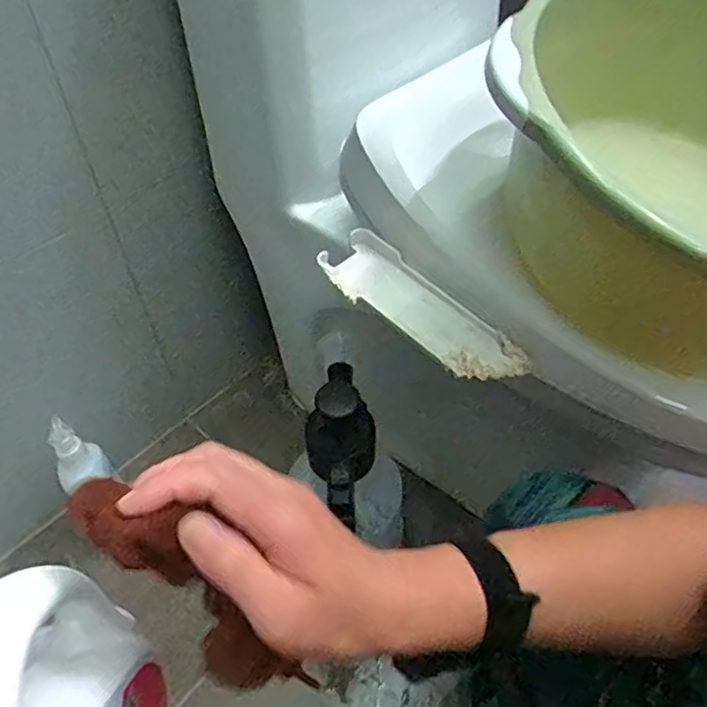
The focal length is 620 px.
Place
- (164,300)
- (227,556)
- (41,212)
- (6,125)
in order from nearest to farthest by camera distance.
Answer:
(227,556) < (6,125) < (41,212) < (164,300)

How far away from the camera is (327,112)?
29.45 inches

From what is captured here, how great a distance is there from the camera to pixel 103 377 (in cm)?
79.7

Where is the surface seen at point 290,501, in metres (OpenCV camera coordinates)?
(-0.029, 0.068, 0.284)

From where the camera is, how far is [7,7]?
0.514m

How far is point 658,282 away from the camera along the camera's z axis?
1.342 feet

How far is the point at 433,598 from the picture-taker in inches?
12.42

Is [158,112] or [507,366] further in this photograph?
[158,112]

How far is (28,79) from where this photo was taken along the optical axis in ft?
1.819

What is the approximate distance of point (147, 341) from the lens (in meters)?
0.817

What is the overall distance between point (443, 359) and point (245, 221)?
0.370 metres

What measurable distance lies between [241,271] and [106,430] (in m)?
0.276

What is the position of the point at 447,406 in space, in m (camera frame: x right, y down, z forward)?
(0.092, 0.052, 0.606)

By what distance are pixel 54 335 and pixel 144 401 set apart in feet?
0.520

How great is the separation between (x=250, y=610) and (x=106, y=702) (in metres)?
0.122

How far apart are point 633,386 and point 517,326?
9.4 centimetres

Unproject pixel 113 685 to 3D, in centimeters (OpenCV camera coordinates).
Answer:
(-13.0, 18.0, 33.5)

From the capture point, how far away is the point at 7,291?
65.9cm

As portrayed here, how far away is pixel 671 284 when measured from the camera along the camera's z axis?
0.409 meters

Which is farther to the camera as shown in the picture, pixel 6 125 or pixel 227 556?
pixel 6 125

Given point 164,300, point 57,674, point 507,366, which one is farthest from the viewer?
point 164,300

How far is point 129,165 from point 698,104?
1.788 feet
